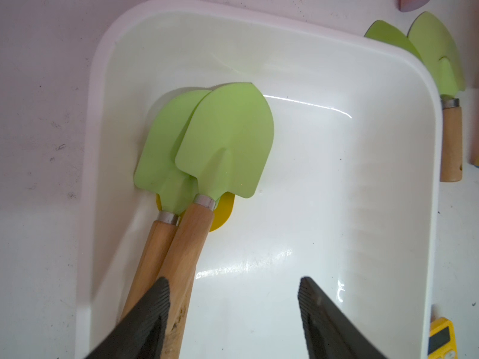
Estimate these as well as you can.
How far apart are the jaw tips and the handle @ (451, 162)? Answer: I'd put it at 281mm.
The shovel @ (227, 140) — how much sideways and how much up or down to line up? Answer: About 5mm to the left and 39mm up.
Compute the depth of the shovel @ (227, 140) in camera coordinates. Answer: 165mm from the camera.
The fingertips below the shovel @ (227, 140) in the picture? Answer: Yes.
